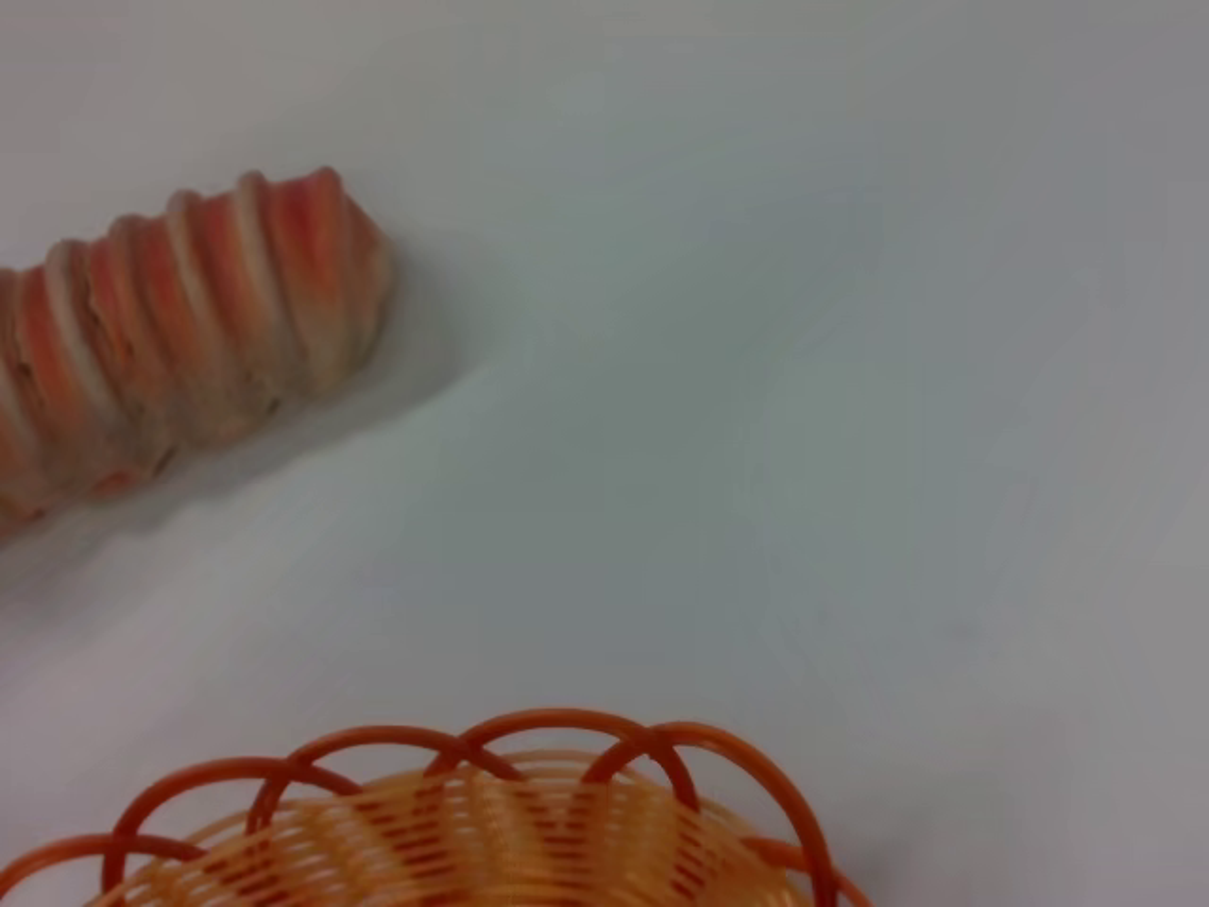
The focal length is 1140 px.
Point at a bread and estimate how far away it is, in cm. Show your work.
Pixel: (170, 303)
Opposite edges: (123, 218), (217, 449)
Size in the image = sqrt((217 - 123)**2 + (449 - 218)**2) = 249 px
True size ~ 6.1 cm
Depth = focal length * true size / size in the image = 1140 * 6.1 / 249 = 27.9 cm
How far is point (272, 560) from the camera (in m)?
0.273
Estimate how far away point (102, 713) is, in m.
0.262
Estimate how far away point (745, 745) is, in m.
0.233
